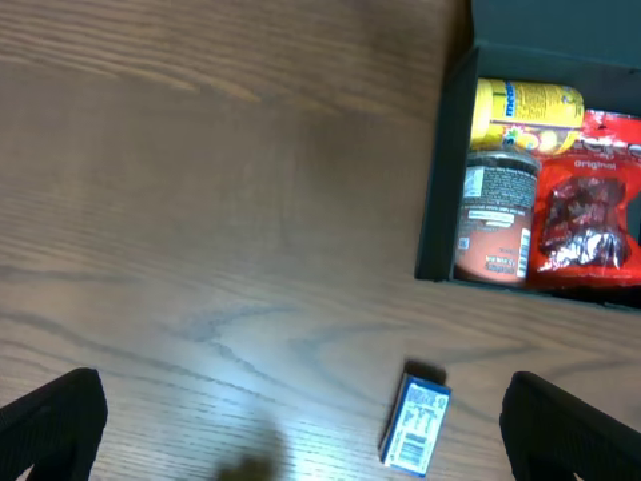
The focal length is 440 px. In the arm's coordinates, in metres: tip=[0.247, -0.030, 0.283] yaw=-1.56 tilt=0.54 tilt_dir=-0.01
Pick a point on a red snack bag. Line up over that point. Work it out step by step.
Red snack bag: pixel (585, 253)
Spot straight below the gripper: (292, 304)
Gap right in the image ≈ 0.233 m
Gap up in the image ≈ 0.045 m
Image right, in the arm's axes = (cos(yaw), sin(yaw)) = (cos(-1.56), sin(-1.56)) = (0.011, -1.000)
Image up, in the arm's axes = (-sin(yaw), cos(yaw)) = (1.000, 0.011)
Move = gap right · image right + gap up · image up = 0.233 · (0.011, -1.000) + 0.045 · (1.000, 0.011) = (0.048, -0.233) m
New position = tip + move = (0.247, -0.030) + (0.048, -0.233) = (0.295, -0.263) m
Length of the move = √(0.048² + (-0.233)²) = 0.238 m
Lined up before moving (within 0.02 m)? 0.238 ≥ 0.02, so no
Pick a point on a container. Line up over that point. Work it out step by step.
Container: pixel (500, 189)
Spot straight below the gripper: (292, 304)
Gap right in the image ≈ 0.153 m
Gap up in the image ≈ 0.091 m
Image right, in the arm's axes = (cos(yaw), sin(yaw)) = (cos(-1.56), sin(-1.56)) = (0.011, -1.000)
Image up, in the arm's axes = (-sin(yaw), cos(yaw)) = (1.000, 0.011)
Move = gap right · image right + gap up · image up = 0.153 · (0.011, -1.000) + 0.091 · (1.000, 0.011) = (0.093, -0.152) m
New position = tip + move = (0.247, -0.030) + (0.093, -0.152) = (0.340, -0.182) m
Length of the move = √(0.093² + (-0.152)²) = 0.178 m
Lined up before moving (within 0.02 m)? 0.178 ≥ 0.02, so no
